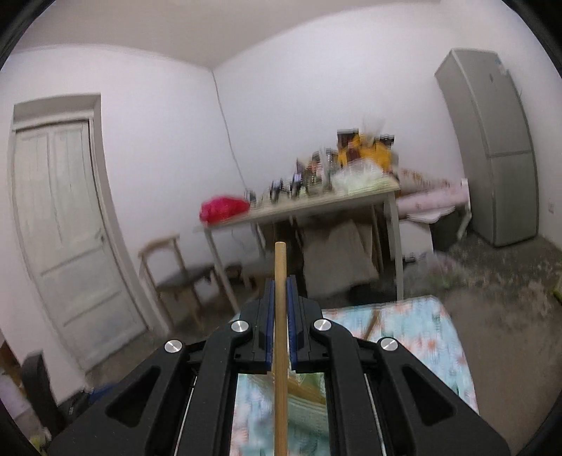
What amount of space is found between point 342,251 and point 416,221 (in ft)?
2.307

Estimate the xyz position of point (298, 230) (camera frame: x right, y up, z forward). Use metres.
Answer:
(0.203, 0.017, 2.243)

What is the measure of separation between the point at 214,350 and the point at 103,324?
6.349ft

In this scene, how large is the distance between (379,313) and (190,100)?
8.839ft

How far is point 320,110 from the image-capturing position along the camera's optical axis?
2009mm

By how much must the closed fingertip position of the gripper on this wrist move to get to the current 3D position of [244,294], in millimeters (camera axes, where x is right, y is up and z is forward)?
(-304, -526, 1767)

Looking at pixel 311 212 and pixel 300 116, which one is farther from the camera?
pixel 300 116

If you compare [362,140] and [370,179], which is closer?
[370,179]

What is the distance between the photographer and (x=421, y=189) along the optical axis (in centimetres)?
163.9

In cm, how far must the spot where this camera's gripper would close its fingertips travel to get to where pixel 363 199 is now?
86.5

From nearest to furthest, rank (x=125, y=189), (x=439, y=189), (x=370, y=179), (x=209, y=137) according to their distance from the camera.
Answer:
(x=370, y=179)
(x=125, y=189)
(x=439, y=189)
(x=209, y=137)

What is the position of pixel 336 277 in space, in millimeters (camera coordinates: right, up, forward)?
(417, -328, 1501)

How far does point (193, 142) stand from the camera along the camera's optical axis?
206.5 cm

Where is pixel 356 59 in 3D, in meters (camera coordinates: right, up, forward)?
(0.833, 1.837, 1.642)

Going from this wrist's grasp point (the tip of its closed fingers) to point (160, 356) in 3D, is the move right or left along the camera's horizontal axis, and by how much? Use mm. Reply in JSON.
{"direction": "left", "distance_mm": 43}

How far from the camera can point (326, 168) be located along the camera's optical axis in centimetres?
142.1

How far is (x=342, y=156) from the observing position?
4.535ft

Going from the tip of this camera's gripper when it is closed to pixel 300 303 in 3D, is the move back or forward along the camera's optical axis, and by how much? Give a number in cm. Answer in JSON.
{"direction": "back", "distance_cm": 3.4}

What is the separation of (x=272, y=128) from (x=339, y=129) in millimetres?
779

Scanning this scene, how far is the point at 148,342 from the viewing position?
135.2 centimetres

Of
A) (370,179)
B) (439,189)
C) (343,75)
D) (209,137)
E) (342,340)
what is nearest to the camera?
(342,340)

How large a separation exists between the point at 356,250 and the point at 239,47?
2.827 m

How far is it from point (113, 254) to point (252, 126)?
2.068 m

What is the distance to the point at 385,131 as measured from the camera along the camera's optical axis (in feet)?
5.853

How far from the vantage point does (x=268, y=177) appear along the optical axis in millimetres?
2489

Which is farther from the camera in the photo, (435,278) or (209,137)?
(209,137)

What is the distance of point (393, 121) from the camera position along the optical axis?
5.614 ft
